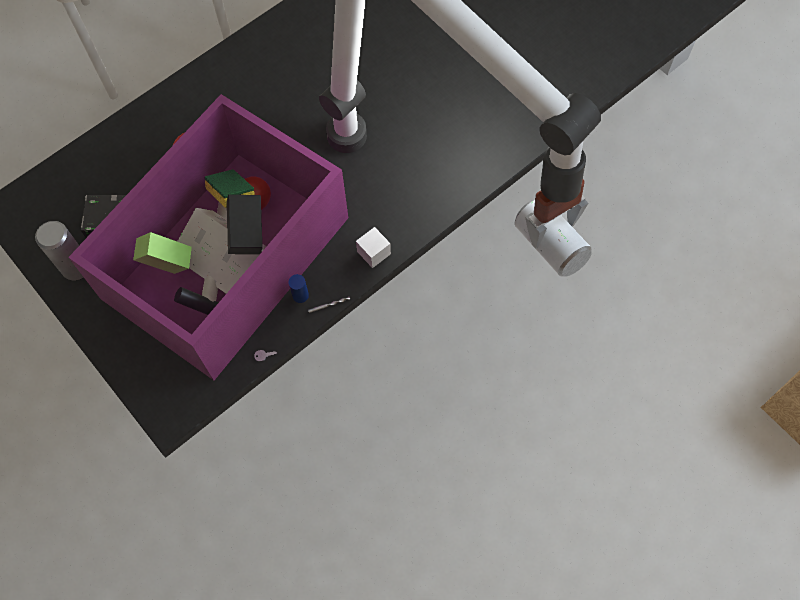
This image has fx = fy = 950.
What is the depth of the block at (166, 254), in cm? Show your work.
Actual size ≈ 9.0 cm
Opposite edges: (136, 244), (189, 262)
Apparent size = √((189 - 136)² + (262 - 244)²) = 56 px
Distance from the camera = focal length × actual size / apparent size = 950 × 9.0 / 56 = 152.7 cm
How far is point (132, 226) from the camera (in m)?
1.608
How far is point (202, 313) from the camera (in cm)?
166.2
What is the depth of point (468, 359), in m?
2.554
